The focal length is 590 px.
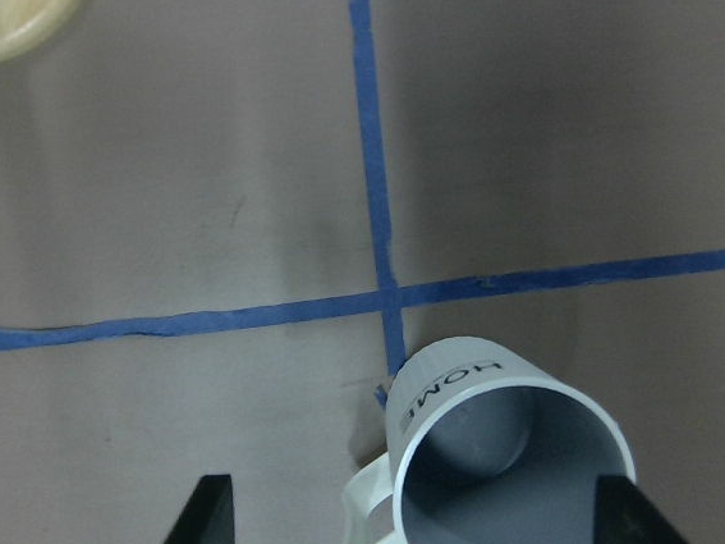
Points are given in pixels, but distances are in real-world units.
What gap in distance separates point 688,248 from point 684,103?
7.1 centimetres

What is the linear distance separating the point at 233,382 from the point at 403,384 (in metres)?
0.089

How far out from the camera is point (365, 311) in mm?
289

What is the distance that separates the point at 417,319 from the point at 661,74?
167 mm

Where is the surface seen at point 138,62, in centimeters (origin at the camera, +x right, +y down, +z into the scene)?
(-10.5, -9.9, 27.9)

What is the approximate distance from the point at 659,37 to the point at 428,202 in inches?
5.36

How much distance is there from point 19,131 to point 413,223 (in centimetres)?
19.2

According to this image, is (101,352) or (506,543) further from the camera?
(101,352)

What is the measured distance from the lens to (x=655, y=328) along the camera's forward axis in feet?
0.961

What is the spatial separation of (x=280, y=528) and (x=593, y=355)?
179 mm

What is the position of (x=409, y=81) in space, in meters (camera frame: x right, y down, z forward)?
(0.023, -0.091, 0.283)

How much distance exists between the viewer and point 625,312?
0.292 m

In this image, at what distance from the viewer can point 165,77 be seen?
0.280 meters

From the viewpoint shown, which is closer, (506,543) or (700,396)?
(506,543)

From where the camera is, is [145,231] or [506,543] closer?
[506,543]

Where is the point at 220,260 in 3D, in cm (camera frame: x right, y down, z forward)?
(-6.9, -0.6, 28.7)

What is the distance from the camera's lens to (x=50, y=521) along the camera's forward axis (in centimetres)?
29.4

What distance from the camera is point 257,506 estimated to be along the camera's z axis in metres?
0.296

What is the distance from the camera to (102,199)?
0.930 ft

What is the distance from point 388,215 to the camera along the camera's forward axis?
286mm

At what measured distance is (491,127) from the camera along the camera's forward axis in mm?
285
